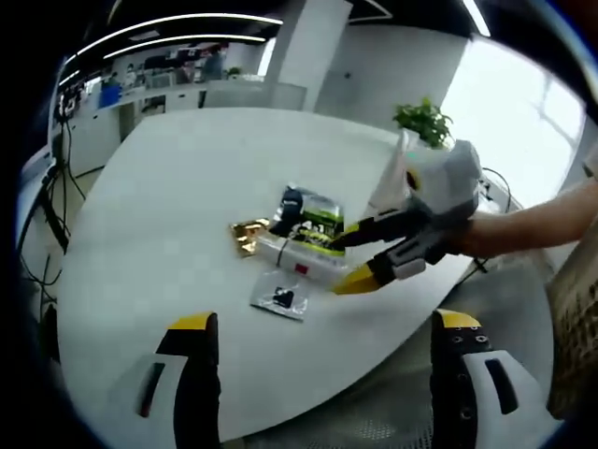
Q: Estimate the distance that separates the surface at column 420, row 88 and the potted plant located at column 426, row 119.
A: 173.0 centimeters
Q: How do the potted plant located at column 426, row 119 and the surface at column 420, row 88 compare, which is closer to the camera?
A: the potted plant located at column 426, row 119
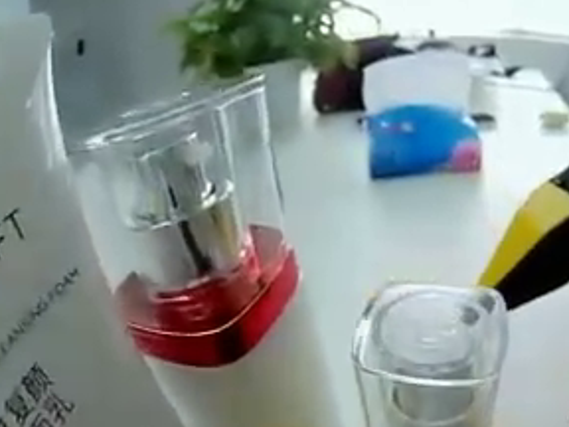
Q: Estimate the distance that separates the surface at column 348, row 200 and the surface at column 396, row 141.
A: 9.0 centimeters
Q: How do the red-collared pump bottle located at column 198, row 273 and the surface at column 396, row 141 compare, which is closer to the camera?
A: the red-collared pump bottle located at column 198, row 273
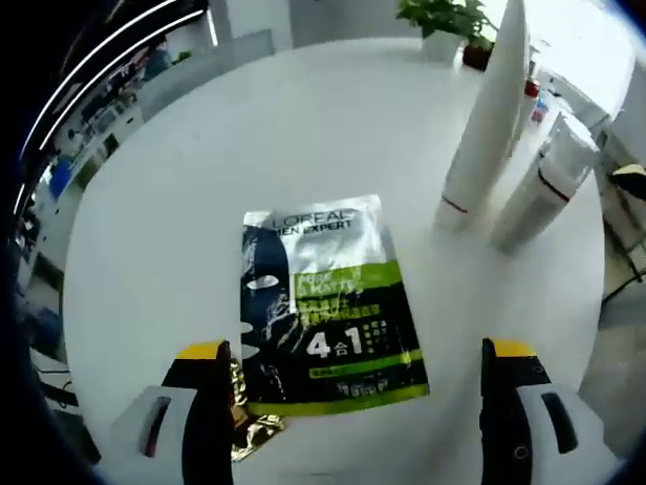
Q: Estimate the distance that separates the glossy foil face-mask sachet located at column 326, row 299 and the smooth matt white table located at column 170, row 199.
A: 23.9 centimeters
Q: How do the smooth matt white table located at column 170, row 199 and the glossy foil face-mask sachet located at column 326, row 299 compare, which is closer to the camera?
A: the glossy foil face-mask sachet
